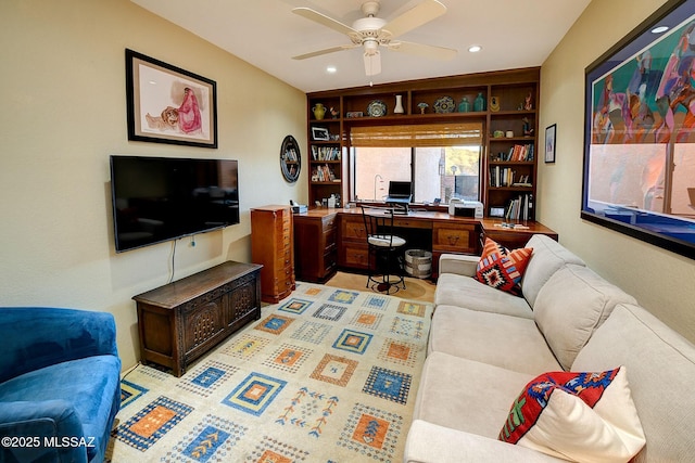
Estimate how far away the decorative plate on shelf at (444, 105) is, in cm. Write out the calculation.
Endpoints: (432, 105), (455, 105)
Real size ≈ 29.5 cm
Apparent size = 455 - 432 = 23 px
Focal length ≈ 340 px
Depth = focal length · real size / apparent size = 340 · 29.5 / 23 = 436.1 cm
